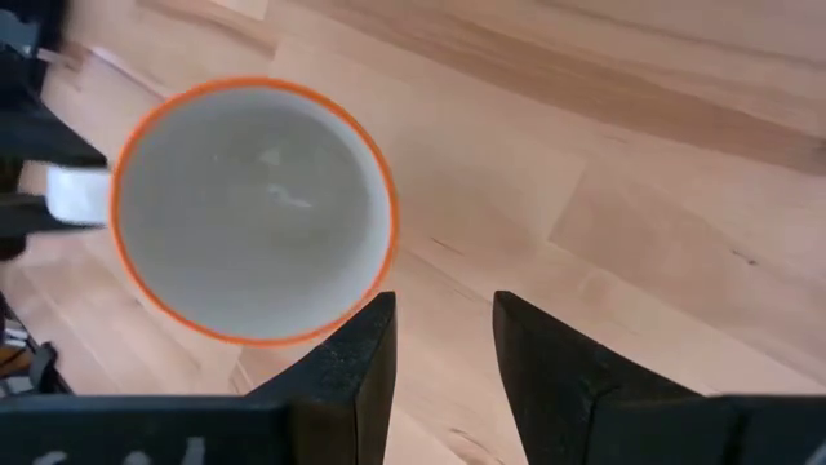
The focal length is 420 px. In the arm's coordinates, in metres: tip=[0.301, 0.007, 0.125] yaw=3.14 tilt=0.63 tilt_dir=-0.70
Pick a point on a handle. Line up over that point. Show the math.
Handle: pixel (75, 185)
Where the gripper would land: (550, 275)
Gap right in the picture: about -0.110 m
Gap up in the picture: about 0.035 m
Picture right, in the arm's axes = (cos(yaw), sin(yaw)) = (cos(3.14), sin(3.14)) = (-1.000, 0.002)
Picture up, in the arm's axes = (-sin(yaw), cos(yaw)) = (-0.002, -1.000)
Move = gap right * picture right + gap up * picture up = -0.110 * (-1.000, 0.002) + 0.035 * (-0.002, -1.000) = (0.110, -0.035) m
Goal = tip + move = (0.301, 0.007) + (0.110, -0.035) = (0.411, -0.028) m
Length of the move = sqrt(0.110^2 + (-0.035)^2) = 0.115 m
Lined up before the move (within 0.02 m)? 0.115 >= 0.02, so no
